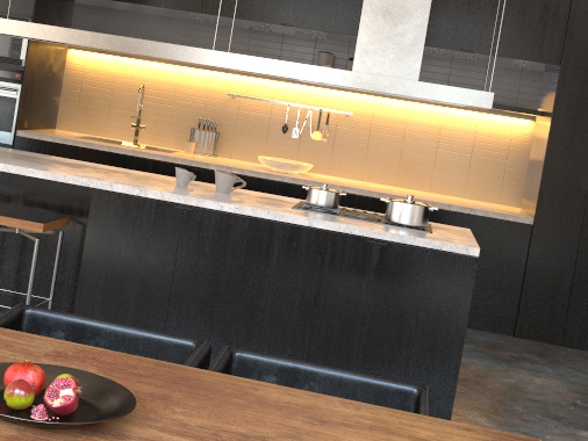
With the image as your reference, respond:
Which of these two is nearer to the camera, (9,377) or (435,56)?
(9,377)

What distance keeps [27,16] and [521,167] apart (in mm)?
4511

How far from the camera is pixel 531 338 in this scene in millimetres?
8371

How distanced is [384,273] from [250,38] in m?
4.29

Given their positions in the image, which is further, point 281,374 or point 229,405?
point 281,374

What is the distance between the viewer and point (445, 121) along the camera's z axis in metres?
9.28

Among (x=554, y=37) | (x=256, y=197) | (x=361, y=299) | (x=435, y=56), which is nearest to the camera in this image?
(x=361, y=299)

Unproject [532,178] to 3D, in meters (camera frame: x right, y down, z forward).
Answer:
(1.99, -0.36, 8.78)

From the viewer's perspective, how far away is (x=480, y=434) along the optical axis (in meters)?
2.90

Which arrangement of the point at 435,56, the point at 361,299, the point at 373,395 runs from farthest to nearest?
the point at 435,56
the point at 361,299
the point at 373,395

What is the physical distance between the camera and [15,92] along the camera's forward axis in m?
8.65

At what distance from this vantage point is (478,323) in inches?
332

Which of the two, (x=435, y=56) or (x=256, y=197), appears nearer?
(x=256, y=197)

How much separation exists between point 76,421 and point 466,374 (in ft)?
15.7

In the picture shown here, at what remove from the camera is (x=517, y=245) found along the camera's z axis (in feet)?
27.3

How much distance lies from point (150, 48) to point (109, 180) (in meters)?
0.81

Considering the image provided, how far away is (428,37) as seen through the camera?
27.0 ft

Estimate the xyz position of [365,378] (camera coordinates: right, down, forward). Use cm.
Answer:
(23, 51, 339)

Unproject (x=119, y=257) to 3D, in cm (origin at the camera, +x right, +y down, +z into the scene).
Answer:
(-100, 21, 585)

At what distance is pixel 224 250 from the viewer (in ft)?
18.9

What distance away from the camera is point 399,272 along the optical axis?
5676 mm

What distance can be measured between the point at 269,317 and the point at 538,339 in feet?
10.9

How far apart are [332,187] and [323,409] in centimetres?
565
